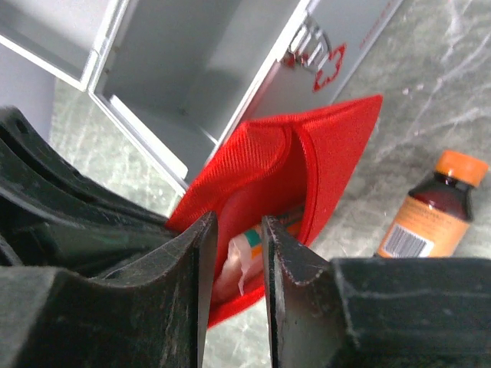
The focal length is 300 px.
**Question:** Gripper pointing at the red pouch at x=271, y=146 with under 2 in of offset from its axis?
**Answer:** Yep.

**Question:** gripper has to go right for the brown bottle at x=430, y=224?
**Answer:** Yep.

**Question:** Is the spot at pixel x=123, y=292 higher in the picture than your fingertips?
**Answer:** Nope.

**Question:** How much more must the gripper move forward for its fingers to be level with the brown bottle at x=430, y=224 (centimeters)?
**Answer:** 2.3 cm.

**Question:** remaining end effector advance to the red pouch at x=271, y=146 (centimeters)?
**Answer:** 1.4 cm.

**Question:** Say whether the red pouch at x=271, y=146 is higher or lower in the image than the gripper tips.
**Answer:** Higher.

